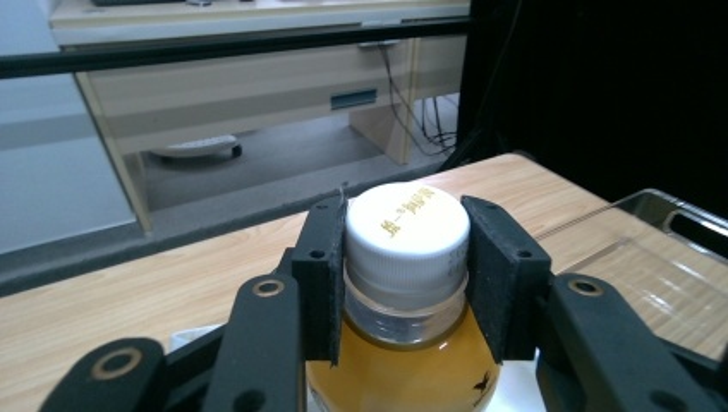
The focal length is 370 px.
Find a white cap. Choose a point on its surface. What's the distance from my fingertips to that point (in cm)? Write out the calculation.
Where the fingertips would meet: pixel (396, 230), depth: about 11.4 cm
White cap: pixel (428, 246), depth: about 7.6 cm
Forward = object depth - fingertip depth = 7.6 - 11.4 = -3.8 cm
Right of the fingertips: about 0.3 cm
Down from the fingertips: about 0.1 cm
Distance = sqrt(forward^2 + right^2 + down^2) = sqrt((-3.8)^2 + 0.3^2 + 0.1^2) = 3.8 cm
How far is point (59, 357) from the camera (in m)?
0.34
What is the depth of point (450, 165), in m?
1.58
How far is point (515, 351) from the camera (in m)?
0.07
